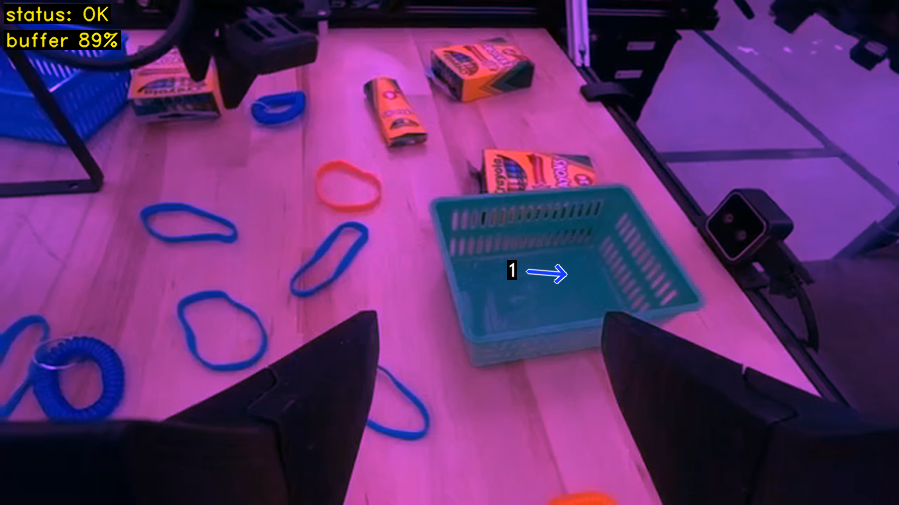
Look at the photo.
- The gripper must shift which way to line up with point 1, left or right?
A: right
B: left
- A: right
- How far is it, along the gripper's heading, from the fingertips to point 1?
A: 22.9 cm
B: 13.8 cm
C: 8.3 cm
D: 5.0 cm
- A: 22.9 cm
